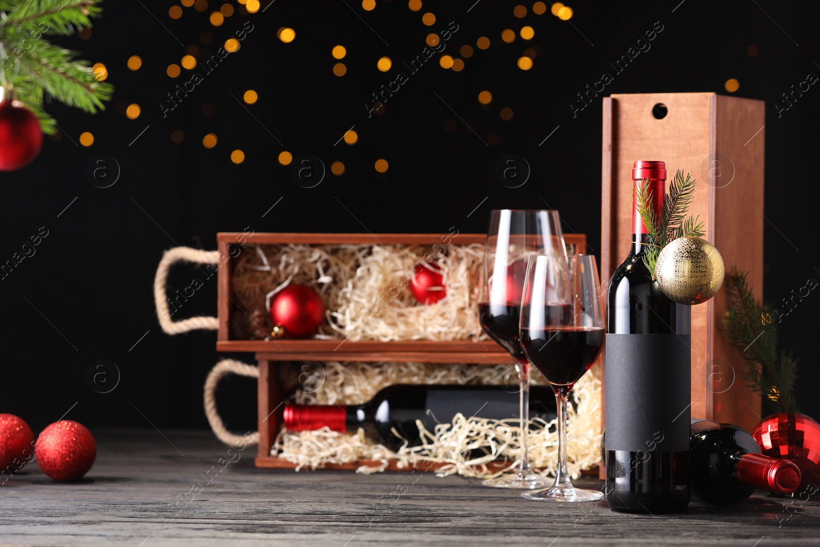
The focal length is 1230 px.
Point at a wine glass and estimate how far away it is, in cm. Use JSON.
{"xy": [506, 305], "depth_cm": 115.9}
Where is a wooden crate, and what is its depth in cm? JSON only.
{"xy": [331, 347], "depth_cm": 126.6}
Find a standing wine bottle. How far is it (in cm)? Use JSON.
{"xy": [646, 378], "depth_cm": 103.5}
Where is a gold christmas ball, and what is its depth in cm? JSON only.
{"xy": [689, 270], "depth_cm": 100.7}
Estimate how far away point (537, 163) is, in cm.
149.3
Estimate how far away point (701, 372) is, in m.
1.167
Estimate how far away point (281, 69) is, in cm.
149.3
